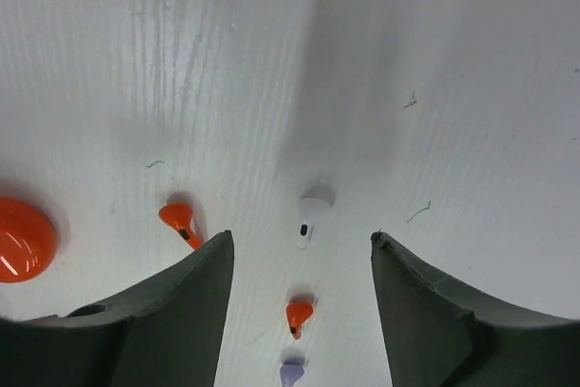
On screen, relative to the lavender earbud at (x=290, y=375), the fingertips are higher.
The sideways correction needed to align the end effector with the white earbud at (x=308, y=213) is 0.3 centimetres to the right.
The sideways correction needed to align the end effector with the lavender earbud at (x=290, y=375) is 0.9 centimetres to the left.
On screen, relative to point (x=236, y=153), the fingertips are lower.
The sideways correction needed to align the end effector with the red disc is 14.0 centimetres to the left.
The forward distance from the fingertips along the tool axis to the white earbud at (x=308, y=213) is 3.6 centimetres.
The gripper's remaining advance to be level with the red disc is 1.8 centimetres.
